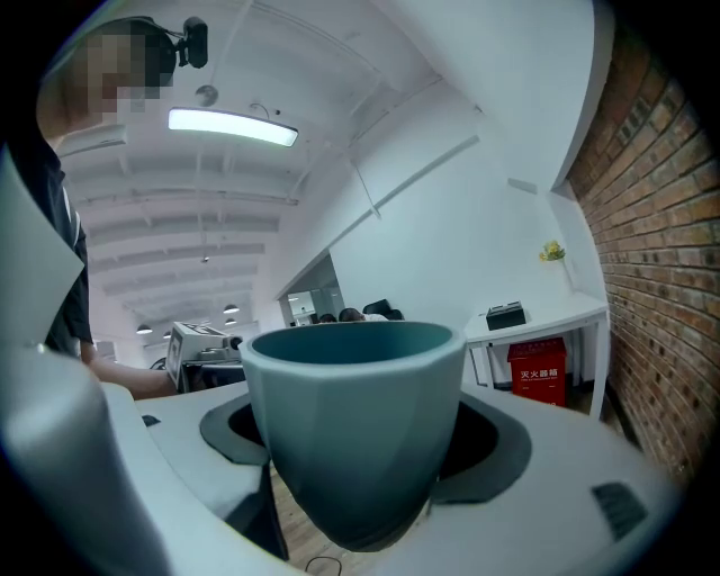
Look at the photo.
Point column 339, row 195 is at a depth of 210.4 centimetres.
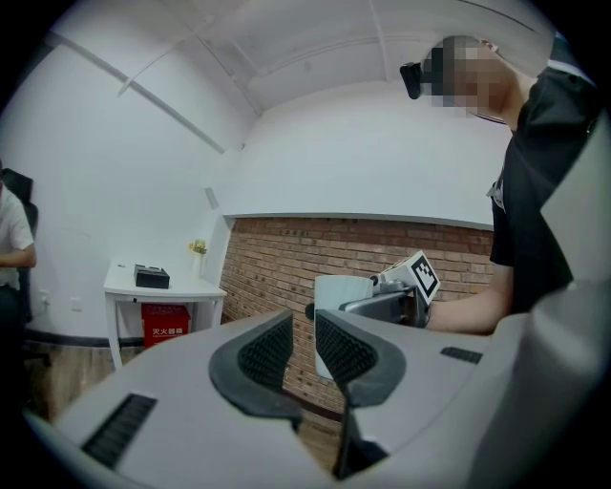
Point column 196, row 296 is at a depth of 76.0 centimetres.
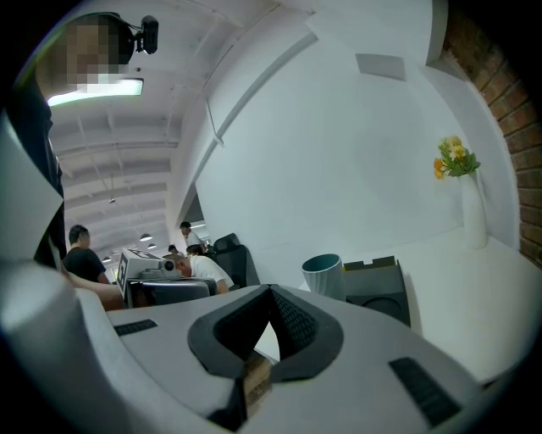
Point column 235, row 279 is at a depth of 116.1 centimetres.
